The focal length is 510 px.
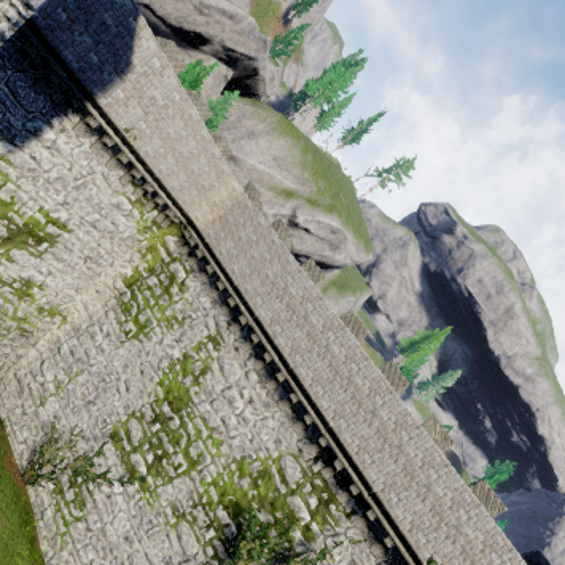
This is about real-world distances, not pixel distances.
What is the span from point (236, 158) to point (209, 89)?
7851 millimetres

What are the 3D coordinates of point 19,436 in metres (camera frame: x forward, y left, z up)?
(22.07, 12.58, -7.33)

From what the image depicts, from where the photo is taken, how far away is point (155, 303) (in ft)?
75.7

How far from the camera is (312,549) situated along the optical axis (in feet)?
55.8

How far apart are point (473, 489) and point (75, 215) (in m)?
19.2

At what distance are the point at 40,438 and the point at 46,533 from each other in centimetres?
439

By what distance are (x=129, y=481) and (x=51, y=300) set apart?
9224 millimetres

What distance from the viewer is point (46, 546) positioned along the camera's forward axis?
19562 millimetres

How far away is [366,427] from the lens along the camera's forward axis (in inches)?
717

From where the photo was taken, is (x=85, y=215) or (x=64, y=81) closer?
(x=64, y=81)

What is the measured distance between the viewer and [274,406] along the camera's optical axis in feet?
65.0

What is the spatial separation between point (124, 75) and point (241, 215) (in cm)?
784

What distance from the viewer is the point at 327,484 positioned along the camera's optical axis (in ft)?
59.6

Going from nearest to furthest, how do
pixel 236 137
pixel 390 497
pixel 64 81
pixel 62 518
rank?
1. pixel 64 81
2. pixel 390 497
3. pixel 62 518
4. pixel 236 137

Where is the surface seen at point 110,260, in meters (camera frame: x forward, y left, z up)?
(23.12, 7.95, 1.01)

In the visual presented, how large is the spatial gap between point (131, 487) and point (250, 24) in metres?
52.8

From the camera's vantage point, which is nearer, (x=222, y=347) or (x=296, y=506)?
(x=296, y=506)

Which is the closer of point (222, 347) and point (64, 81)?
point (64, 81)

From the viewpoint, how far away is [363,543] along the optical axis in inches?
673

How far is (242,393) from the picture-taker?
20324mm

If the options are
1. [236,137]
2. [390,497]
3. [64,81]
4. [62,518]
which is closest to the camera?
[64,81]

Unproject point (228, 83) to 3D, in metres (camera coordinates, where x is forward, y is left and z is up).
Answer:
(65.59, 6.94, 23.12)

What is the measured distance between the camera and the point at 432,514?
16.6 m
